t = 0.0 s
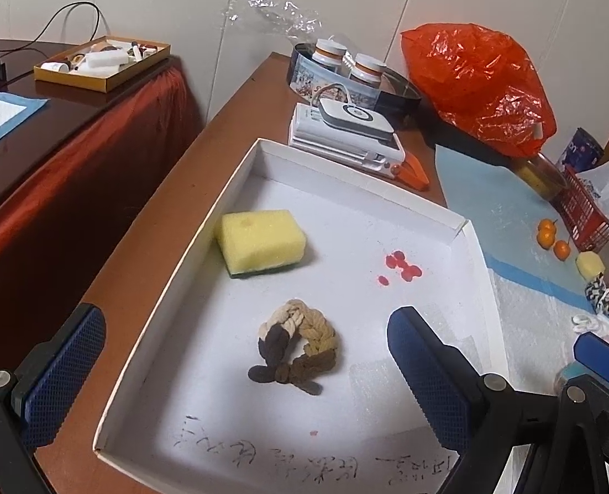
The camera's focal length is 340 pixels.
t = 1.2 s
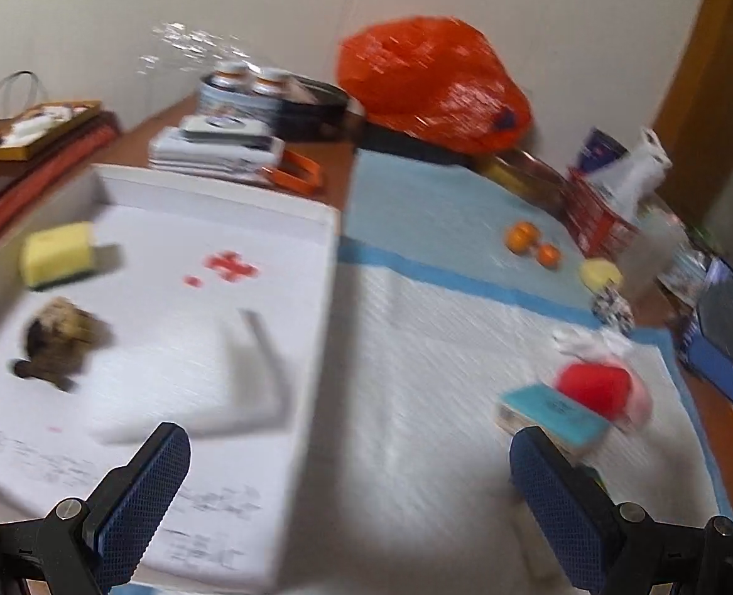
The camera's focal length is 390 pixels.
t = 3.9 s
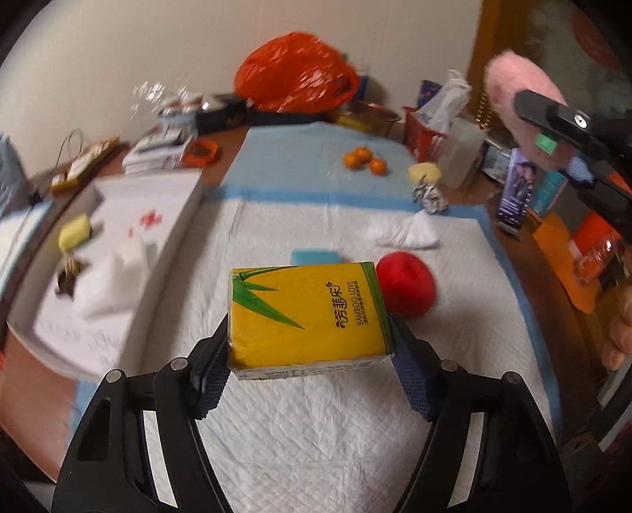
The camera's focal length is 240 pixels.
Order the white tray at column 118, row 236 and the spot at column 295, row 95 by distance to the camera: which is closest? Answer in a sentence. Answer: Comparing how far the white tray at column 118, row 236 and the spot at column 295, row 95 are from the camera, the nearer is the white tray at column 118, row 236.
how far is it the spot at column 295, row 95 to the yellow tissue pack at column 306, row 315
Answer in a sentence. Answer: The distance separating the spot at column 295, row 95 and the yellow tissue pack at column 306, row 315 is roughly 54.5 centimetres.
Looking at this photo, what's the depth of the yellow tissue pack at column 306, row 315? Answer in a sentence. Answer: The yellow tissue pack at column 306, row 315 lies at roughly 9.9 centimetres from the camera.
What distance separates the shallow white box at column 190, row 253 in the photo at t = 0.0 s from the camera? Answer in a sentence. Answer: In camera coordinates, the shallow white box at column 190, row 253 in the photo at t = 0.0 s has a depth of 20.7 centimetres.
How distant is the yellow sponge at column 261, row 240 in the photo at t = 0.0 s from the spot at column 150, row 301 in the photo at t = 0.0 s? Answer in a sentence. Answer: The 3D distance between the spot at column 150, row 301 in the photo at t = 0.0 s and the yellow sponge at column 261, row 240 in the photo at t = 0.0 s comes to 8.9 centimetres.
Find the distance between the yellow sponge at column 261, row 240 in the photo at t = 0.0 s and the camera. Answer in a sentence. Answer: Looking through the camera, the yellow sponge at column 261, row 240 in the photo at t = 0.0 s is about 24.3 centimetres away.
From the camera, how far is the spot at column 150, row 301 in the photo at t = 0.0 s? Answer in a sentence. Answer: The range from the camera to the spot at column 150, row 301 in the photo at t = 0.0 s is 21.1 centimetres.
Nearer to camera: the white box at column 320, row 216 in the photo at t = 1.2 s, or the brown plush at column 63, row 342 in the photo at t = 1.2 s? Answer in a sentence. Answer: Between the white box at column 320, row 216 in the photo at t = 1.2 s and the brown plush at column 63, row 342 in the photo at t = 1.2 s, the lens is nearest to the brown plush.
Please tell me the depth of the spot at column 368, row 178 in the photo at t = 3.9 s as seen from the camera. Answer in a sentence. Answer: The range from the camera to the spot at column 368, row 178 in the photo at t = 3.9 s is 41.8 centimetres.
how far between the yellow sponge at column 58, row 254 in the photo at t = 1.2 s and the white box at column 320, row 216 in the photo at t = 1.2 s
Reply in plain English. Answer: Straight-line distance, the yellow sponge at column 58, row 254 in the photo at t = 1.2 s to the white box at column 320, row 216 in the photo at t = 1.2 s: 22.4 centimetres.
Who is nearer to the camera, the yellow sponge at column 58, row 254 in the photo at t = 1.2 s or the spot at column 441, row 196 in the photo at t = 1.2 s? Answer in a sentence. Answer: Of the two, the yellow sponge at column 58, row 254 in the photo at t = 1.2 s and the spot at column 441, row 196 in the photo at t = 1.2 s, the one nearest the camera is the yellow sponge at column 58, row 254 in the photo at t = 1.2 s.
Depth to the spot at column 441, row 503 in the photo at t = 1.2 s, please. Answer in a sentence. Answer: Relative to the camera, the spot at column 441, row 503 in the photo at t = 1.2 s sits at a depth of 20.3 centimetres.
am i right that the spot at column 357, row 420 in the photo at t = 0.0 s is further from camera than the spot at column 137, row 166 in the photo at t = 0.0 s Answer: No
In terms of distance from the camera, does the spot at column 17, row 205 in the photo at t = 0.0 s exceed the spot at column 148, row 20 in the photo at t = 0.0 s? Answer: No
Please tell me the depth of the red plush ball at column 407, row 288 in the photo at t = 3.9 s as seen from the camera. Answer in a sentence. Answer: In camera coordinates, the red plush ball at column 407, row 288 in the photo at t = 3.9 s has a depth of 20.9 centimetres.
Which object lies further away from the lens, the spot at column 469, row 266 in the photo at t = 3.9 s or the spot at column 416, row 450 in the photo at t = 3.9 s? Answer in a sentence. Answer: Of the spot at column 469, row 266 in the photo at t = 3.9 s and the spot at column 416, row 450 in the photo at t = 3.9 s, the more distant from the viewpoint is the spot at column 469, row 266 in the photo at t = 3.9 s.
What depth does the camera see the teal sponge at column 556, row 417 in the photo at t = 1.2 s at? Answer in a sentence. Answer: From the lens, the teal sponge at column 556, row 417 in the photo at t = 1.2 s is about 22.2 centimetres away.
